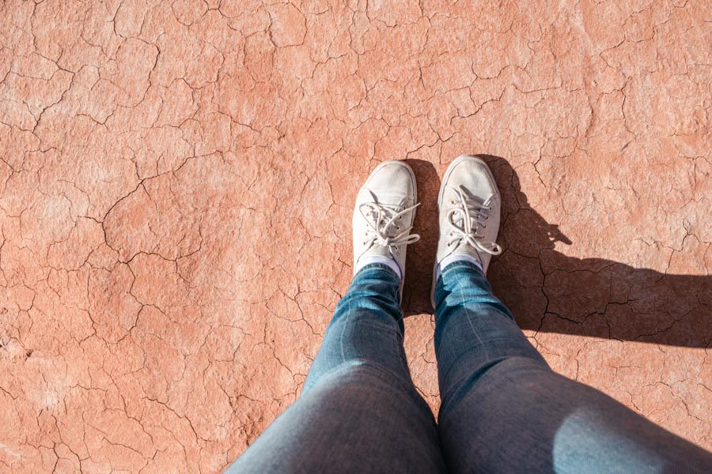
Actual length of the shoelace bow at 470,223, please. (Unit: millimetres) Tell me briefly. I make the shoelace bow at 470,223 about 119 millimeters.
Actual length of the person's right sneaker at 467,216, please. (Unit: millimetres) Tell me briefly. I make the person's right sneaker at 467,216 about 238 millimeters.
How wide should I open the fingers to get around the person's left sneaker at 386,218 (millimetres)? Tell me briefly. Probably around 89 millimeters.
